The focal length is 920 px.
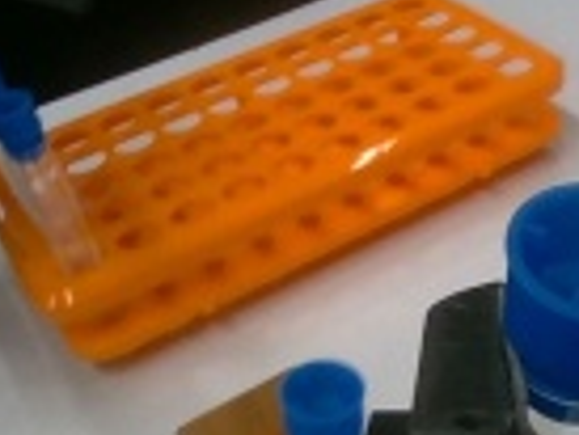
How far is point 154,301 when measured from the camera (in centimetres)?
37.4

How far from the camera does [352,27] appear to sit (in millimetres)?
476

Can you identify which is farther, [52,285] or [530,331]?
[52,285]

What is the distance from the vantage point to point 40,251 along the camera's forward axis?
1.232 ft

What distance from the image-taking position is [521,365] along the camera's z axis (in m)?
0.077

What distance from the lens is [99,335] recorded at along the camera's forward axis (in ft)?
1.207

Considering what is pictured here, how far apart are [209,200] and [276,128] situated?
0.175 feet

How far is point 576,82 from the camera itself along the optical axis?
0.481m

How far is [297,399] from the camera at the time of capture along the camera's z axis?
17.5 centimetres

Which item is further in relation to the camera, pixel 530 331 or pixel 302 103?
pixel 302 103

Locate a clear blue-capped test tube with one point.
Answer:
(576, 382)

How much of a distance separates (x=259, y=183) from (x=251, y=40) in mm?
231

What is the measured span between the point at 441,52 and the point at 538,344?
0.379 m

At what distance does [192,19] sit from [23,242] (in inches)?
35.11

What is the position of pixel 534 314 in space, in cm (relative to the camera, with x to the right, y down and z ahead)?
(1.9, 0.7, 7.0)

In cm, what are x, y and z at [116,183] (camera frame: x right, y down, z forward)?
(-6.9, -1.3, 40.9)

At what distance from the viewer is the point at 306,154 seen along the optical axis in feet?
1.290
